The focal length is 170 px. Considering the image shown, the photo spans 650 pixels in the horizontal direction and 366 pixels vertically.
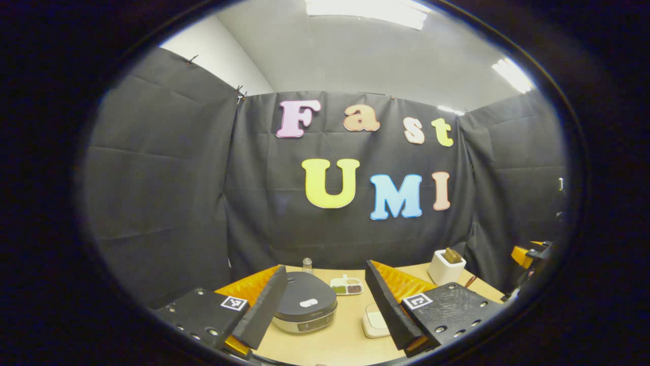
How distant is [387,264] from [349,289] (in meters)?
0.432

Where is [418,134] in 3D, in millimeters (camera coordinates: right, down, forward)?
(680, -439, 987)

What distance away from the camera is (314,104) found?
3.301ft

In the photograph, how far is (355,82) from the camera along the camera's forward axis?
8.125 feet

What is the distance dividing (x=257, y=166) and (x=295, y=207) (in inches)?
15.37

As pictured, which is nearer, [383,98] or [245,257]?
[245,257]

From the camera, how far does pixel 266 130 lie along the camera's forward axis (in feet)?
3.282

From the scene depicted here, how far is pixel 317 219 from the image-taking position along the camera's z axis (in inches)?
38.35

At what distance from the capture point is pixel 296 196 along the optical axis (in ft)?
3.220

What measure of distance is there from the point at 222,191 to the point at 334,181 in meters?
0.740

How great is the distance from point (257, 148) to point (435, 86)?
10.464 ft

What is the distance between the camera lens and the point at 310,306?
349 millimetres

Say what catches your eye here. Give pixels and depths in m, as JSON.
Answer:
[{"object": "cooker", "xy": [305, 307], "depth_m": 0.342}]

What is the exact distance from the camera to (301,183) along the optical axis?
0.987m

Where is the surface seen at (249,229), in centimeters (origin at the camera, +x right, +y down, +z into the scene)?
(-49.8, 31.1, 93.7)

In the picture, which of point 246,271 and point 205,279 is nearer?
point 205,279

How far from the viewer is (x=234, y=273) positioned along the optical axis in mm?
889

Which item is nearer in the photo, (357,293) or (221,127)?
(357,293)
